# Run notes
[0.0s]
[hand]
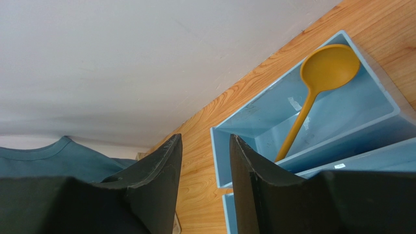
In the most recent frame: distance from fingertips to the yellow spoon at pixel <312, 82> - 105 mm
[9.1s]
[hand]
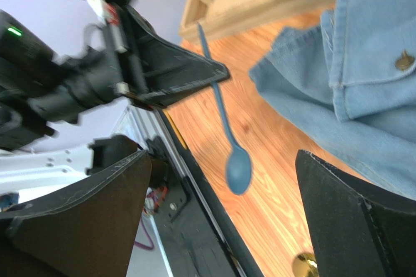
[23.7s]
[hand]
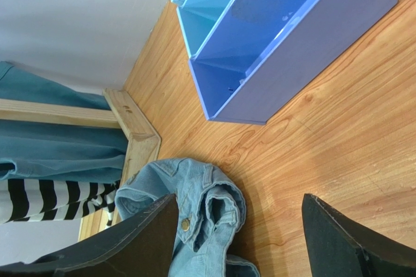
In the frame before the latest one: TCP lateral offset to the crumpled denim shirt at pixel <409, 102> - 180 mm to the right
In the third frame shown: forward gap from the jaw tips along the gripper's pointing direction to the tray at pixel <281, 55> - 131 mm
